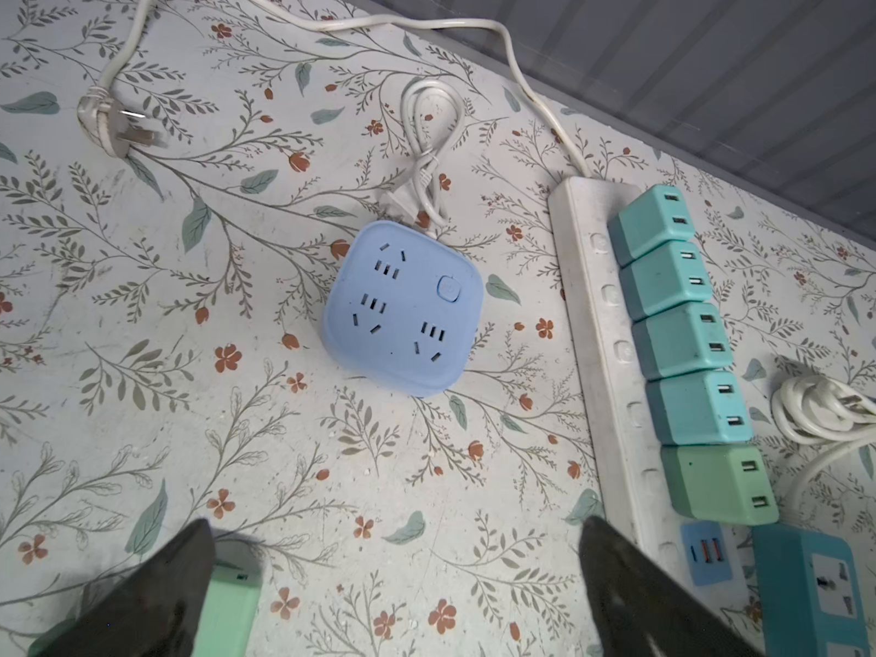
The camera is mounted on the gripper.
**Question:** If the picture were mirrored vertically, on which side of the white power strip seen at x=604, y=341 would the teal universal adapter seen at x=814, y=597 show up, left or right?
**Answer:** right

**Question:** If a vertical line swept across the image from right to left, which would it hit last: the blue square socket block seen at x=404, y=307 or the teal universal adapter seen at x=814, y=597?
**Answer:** the blue square socket block

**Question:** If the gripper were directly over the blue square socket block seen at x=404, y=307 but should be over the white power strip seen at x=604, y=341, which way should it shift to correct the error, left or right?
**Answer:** right

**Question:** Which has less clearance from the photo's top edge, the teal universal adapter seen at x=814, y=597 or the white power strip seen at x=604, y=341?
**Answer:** the white power strip

